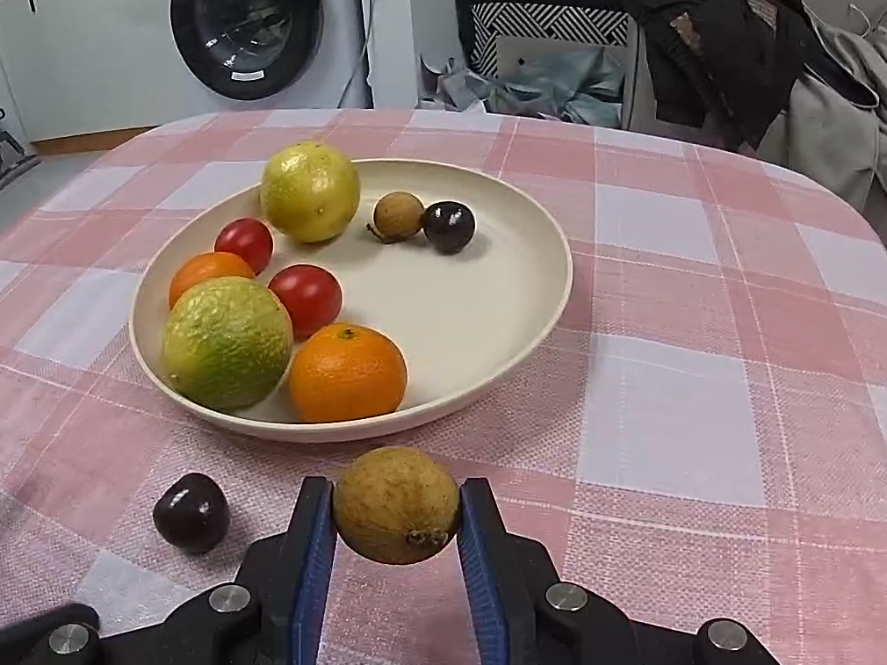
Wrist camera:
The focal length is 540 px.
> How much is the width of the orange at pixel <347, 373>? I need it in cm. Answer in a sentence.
From the image, the width of the orange at pixel <347, 373> is estimated at 3.9 cm.
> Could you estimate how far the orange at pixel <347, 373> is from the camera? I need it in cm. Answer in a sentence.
From the lens, the orange at pixel <347, 373> is about 17.0 cm away.
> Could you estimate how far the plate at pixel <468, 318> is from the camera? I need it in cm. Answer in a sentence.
From the viewpoint of this photo, the plate at pixel <468, 318> is 22.8 cm away.
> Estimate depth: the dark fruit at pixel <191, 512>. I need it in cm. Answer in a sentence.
Looking through the camera, the dark fruit at pixel <191, 512> is about 15.4 cm away.
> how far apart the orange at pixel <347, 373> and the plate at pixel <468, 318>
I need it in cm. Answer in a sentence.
The segment joining the orange at pixel <347, 373> and the plate at pixel <468, 318> has a length of 7.8 cm.
